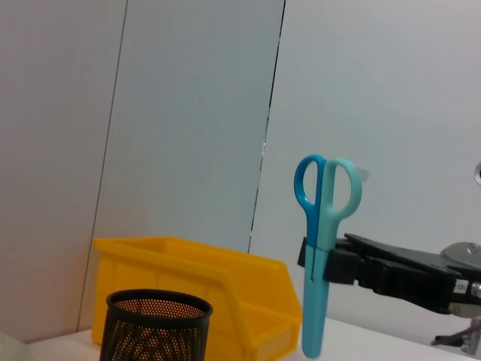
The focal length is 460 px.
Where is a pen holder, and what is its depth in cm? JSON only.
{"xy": [152, 325], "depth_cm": 32.0}
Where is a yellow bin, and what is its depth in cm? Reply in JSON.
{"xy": [256, 319], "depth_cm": 55.6}
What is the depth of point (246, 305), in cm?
56.6
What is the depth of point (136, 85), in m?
0.607
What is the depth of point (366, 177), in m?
0.823
